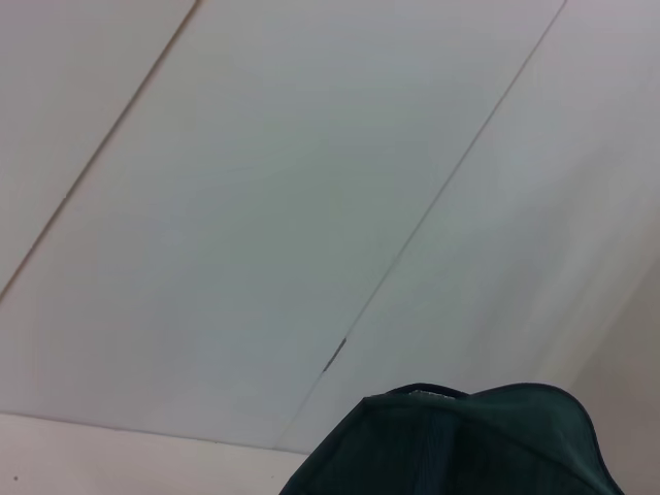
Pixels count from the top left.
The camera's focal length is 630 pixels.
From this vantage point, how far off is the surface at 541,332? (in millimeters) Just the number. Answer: 1206
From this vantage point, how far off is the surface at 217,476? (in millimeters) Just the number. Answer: 551
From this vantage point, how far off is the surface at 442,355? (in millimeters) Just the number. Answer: 915
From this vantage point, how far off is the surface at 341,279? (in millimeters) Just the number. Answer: 641
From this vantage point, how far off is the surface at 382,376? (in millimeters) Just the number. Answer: 807
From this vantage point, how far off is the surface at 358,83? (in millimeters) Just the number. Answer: 523
